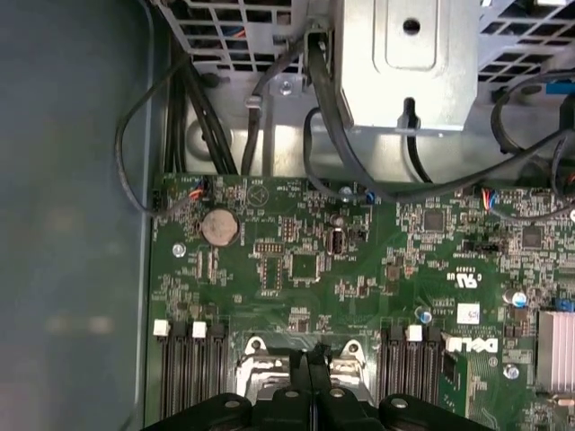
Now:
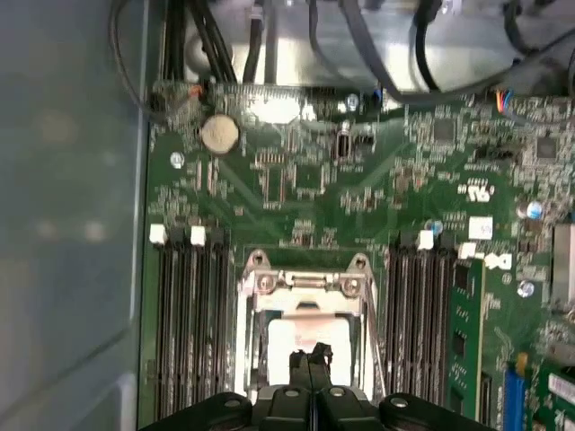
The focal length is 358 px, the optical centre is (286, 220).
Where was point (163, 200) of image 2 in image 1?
[165, 288]
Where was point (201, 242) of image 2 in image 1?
[202, 335]
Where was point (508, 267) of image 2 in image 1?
[495, 350]
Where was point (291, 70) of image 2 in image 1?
[288, 155]
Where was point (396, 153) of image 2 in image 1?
[388, 242]
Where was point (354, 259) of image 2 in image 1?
[347, 344]
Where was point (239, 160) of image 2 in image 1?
[238, 249]
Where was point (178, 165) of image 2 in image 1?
[179, 255]
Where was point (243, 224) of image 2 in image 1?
[241, 311]
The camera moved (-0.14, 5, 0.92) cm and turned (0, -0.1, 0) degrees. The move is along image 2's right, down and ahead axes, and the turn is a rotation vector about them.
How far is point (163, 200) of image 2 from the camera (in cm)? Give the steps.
In image 1: (165, 288)
Lens distortion: small
Without the rotation = (165, 288) rotated by (0, 0.1, 0) degrees = (166, 288)
Disparity in y = 288 - 200 = 88 px
Pixels from centre = 288 - 220 = 68 px
Depth = (focal length * move down - pixels from centre * move ahead) / disparity = (358 * 5 - 68 * 0.92) / 88 = (1790 - 62.56) / 88 = 1727.44 / 88 = 19.6 cm
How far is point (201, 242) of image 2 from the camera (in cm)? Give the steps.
In image 1: (202, 335)
Lens distortion: small
Without the rotation = (202, 335) rotated by (0, 0.1, 0) degrees = (203, 335)
Disparity in y = 335 - 242 = 93 px
Pixels from centre = 335 - 220 = 115 px
Depth = (focal length * move down - pixels from centre * move ahead) / disparity = (358 * 5 - 115 * 0.92) / 93 = (1790 - 105.8) / 93 = 1684.2 / 93 = 18.1 cm
